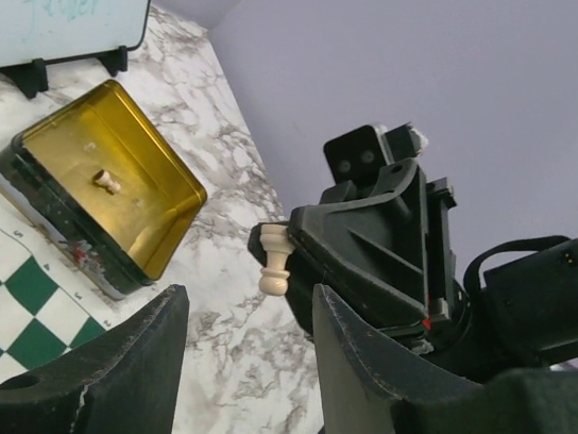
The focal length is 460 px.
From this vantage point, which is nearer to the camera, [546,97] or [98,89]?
[98,89]

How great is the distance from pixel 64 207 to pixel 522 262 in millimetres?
346

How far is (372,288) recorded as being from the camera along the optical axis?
0.650ft

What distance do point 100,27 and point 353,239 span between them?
0.453 meters

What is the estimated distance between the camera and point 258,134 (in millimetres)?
890

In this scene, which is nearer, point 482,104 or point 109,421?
point 109,421

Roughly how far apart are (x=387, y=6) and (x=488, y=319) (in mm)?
639

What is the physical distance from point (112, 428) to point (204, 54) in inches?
33.10

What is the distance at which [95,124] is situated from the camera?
0.510 meters

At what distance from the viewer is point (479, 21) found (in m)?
0.723

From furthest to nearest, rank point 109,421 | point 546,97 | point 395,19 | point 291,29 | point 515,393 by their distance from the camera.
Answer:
1. point 291,29
2. point 395,19
3. point 546,97
4. point 109,421
5. point 515,393

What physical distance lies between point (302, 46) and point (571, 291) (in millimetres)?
690

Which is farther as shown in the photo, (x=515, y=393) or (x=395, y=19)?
(x=395, y=19)

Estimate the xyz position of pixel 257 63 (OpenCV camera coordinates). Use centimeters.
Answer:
(-6.0, -29.0, 88.0)

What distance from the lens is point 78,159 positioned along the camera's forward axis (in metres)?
0.467

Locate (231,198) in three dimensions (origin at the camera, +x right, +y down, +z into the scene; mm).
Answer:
(-89, -28, 701)

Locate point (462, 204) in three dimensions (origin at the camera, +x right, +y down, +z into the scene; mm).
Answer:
(278, -19, 752)

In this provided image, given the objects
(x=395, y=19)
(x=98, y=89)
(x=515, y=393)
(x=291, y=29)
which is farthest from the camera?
(x=291, y=29)

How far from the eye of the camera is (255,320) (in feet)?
2.031

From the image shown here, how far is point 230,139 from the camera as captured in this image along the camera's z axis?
0.778 metres

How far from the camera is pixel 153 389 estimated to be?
10.1 centimetres

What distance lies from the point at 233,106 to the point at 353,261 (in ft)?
2.268

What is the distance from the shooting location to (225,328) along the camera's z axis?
56.0 centimetres
